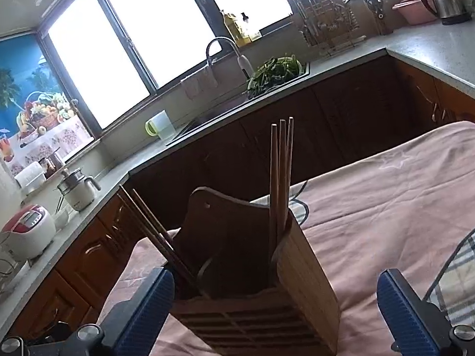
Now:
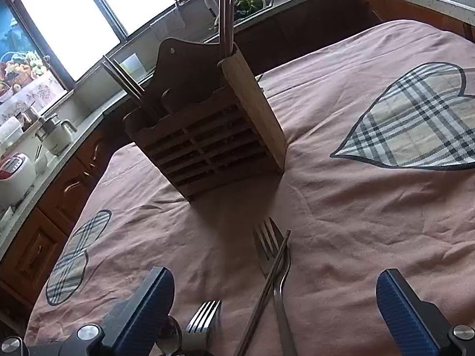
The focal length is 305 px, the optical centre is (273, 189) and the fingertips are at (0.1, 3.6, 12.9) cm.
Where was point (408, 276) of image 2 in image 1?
out of view
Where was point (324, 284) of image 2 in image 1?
out of view
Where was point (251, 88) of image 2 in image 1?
[307, 269]
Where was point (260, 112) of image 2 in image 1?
[316, 296]
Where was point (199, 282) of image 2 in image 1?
out of view
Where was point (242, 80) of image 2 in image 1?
[297, 263]
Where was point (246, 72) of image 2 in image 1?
[302, 249]
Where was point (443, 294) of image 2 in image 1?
out of view
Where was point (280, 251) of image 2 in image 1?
out of view
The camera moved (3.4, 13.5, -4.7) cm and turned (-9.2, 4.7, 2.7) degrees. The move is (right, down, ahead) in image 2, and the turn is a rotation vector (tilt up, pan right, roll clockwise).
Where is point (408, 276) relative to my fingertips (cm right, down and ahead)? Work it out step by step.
Same point in image 1: out of view, so can't triangulate
Estimated depth ~ 17.6 cm
Right of the camera ~ 8.7 cm
Down from the camera ~ 5.6 cm
Offset = (right, down, depth) - fingertips = (8.7, 5.6, 17.6) - (0.1, 3.6, 12.9) = (8.6, 2.0, 4.7) cm
Between the fingers? no
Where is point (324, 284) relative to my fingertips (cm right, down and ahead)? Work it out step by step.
Same point in image 1: out of view, so can't triangulate
Estimated depth ~ 20.8 cm
Right of the camera ~ 3.6 cm
Down from the camera ~ 6.9 cm
Offset = (right, down, depth) - fingertips = (3.6, 6.9, 20.8) - (0.1, 3.6, 12.9) = (3.5, 3.3, 7.9) cm
Between the fingers? no
